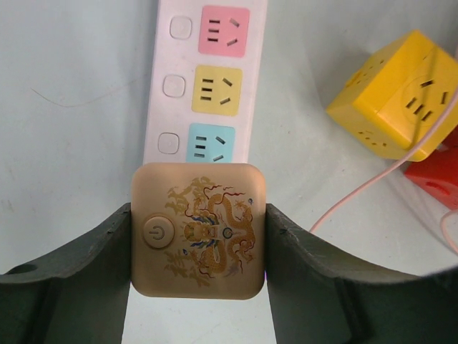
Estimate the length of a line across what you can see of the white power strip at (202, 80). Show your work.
True size: about 7.6 cm
Edge pixels: (152, 76), (256, 86)
Size in pixels = sqrt((256 - 152)^2 + (86 - 76)^2) = 104 px
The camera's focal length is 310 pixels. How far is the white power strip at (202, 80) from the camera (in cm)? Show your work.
Distance = focal length * true size / size in pixels = 310 * 7.6 / 104 = 22.7 cm
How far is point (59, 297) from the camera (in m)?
0.068
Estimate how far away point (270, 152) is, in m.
0.255
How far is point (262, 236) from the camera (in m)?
0.124
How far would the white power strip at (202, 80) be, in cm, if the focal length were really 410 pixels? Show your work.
Distance = focal length * true size / size in pixels = 410 * 7.6 / 104 = 30.0 cm
